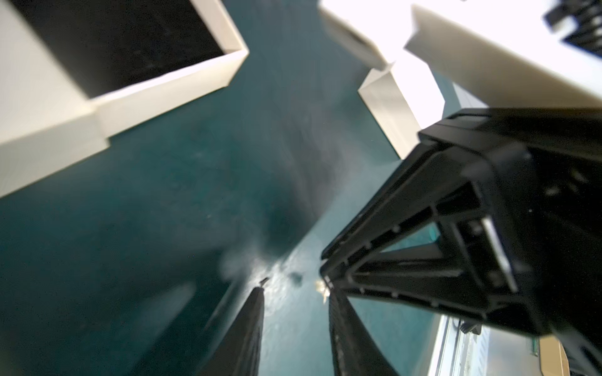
Operator: Report the depth value at the spot at pixel [467, 210]. (Unit: cm)
Robot: 7.1 centimetres
Operator: How far is the spot at pixel [248, 176] from where the picture was taken? (Unit: cm)
Robot: 12.4 centimetres
Operator: How far is the spot at pixel [375, 298] from me, looking through this camera? (Unit: cm)
Robot: 11.2 centimetres
Operator: what depth is the spot at pixel [165, 243] at
(Unit: cm)
Robot: 9.5 centimetres
Operator: Looking at this photo, what's the depth of the spot at pixel [169, 33]? (Unit: cm)
Robot: 9.0 centimetres
Operator: What's the range from the camera to the spot at pixel [365, 276]? (Unit: cm)
Robot: 11.3 centimetres
Operator: Distance of the spot at pixel [175, 113] relative to the spot at pixel [375, 298]? (Unit: cm)
Robot: 13.7 centimetres
Operator: Between the spot at pixel [248, 176] and the spot at pixel [165, 243], how far is it? (Unit: cm)
Robot: 5.1 centimetres
